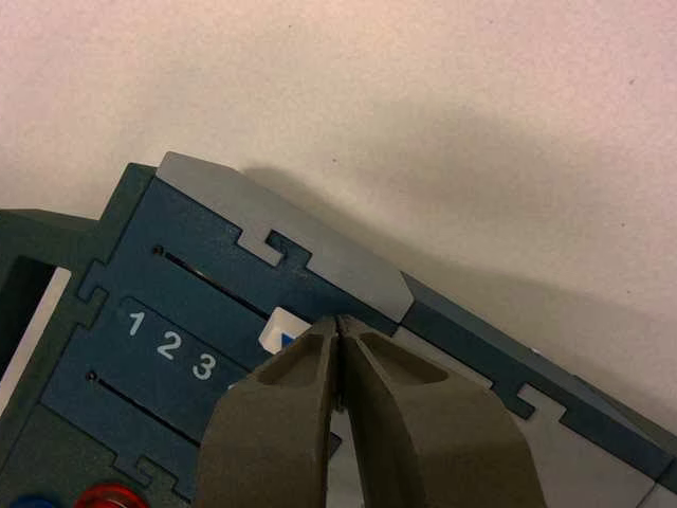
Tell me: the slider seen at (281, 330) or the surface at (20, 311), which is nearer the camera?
The nearer one is the slider seen at (281, 330).

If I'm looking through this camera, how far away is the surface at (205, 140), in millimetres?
234 millimetres from the camera.

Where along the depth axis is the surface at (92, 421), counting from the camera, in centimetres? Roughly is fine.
Maybe 16 centimetres.

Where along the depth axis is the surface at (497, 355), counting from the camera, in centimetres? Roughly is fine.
Looks like 15 centimetres.

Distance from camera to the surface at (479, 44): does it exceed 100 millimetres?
yes

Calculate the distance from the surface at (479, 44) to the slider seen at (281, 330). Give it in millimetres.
Just about 169 millimetres.

